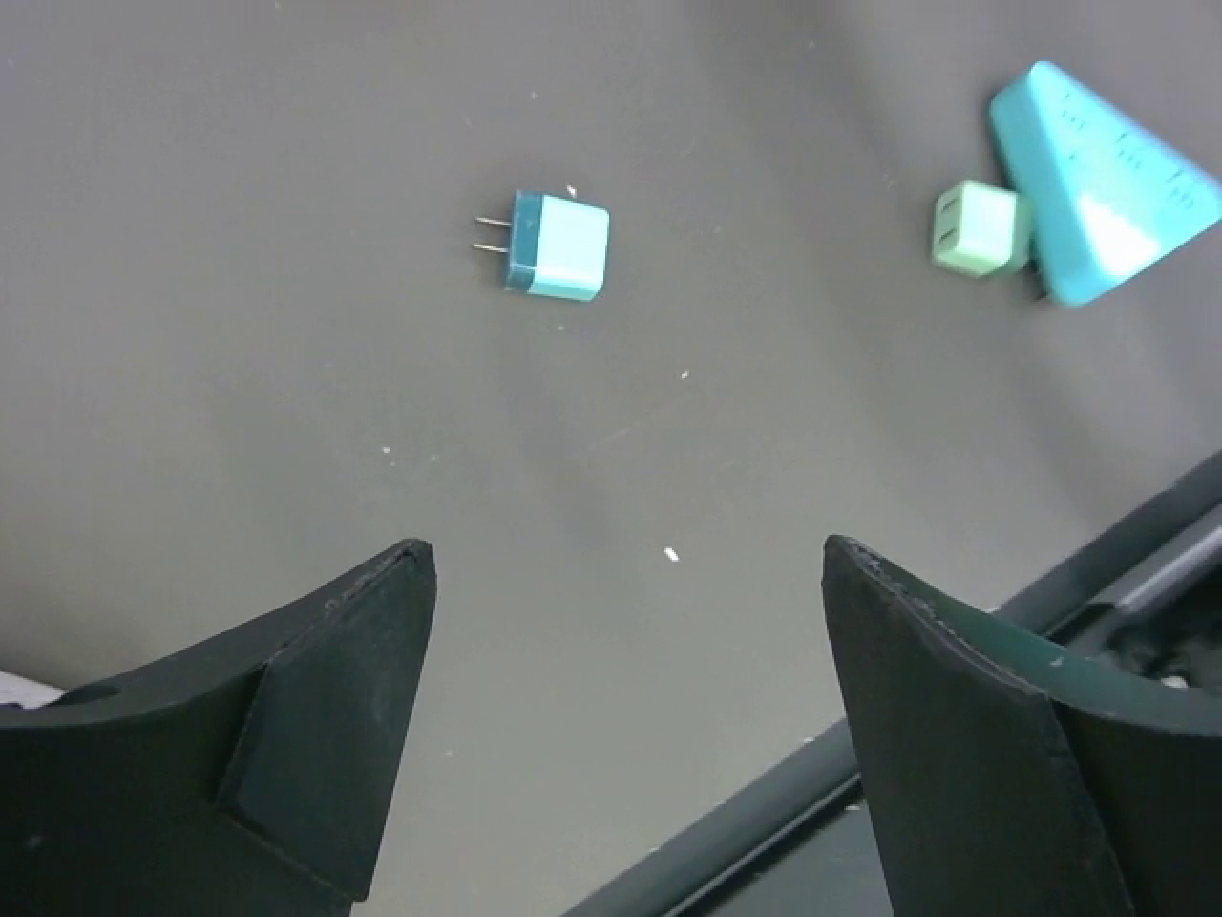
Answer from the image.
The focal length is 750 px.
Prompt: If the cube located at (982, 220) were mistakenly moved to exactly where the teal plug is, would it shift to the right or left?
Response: left

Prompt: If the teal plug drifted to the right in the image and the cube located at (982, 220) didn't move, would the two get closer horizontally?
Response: yes

